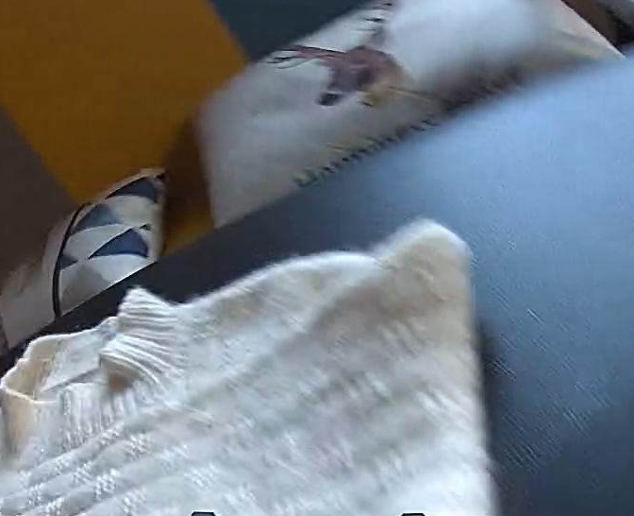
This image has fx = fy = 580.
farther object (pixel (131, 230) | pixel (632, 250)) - pixel (131, 230)
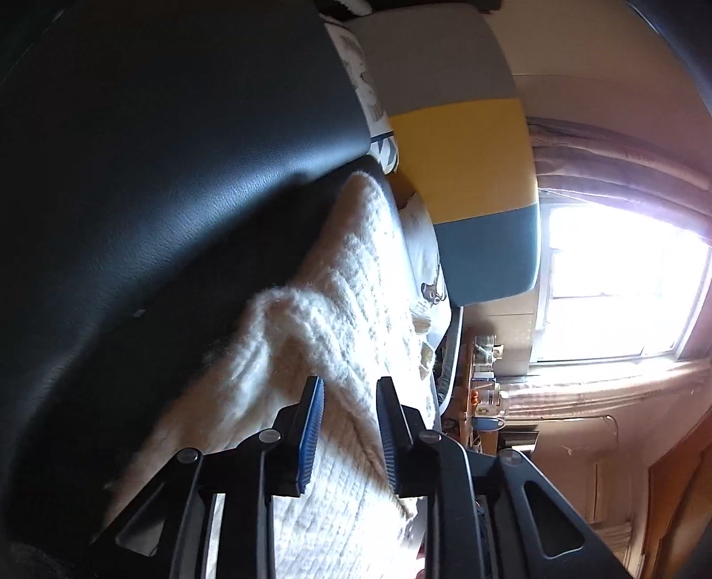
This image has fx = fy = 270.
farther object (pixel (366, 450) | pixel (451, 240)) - pixel (451, 240)
